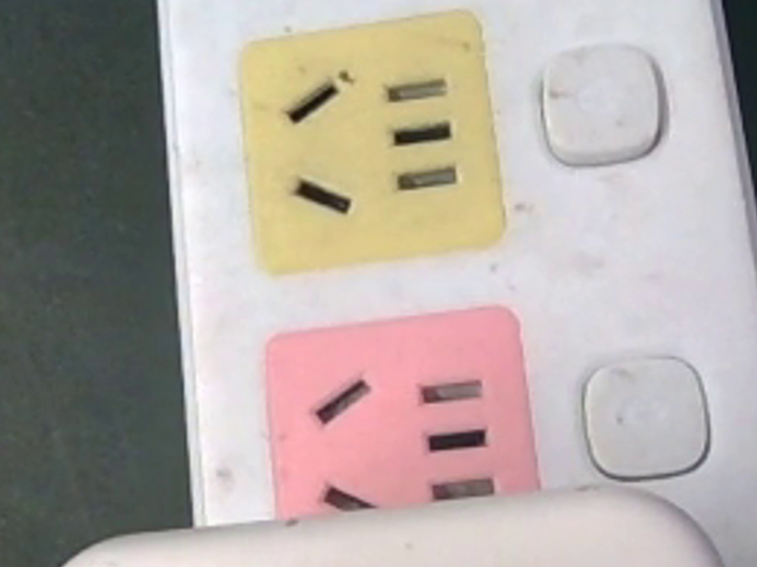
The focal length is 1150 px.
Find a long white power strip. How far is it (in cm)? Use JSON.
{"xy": [472, 264], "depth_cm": 15.0}
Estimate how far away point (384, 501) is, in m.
0.15
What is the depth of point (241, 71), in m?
0.16
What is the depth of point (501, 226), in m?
0.15
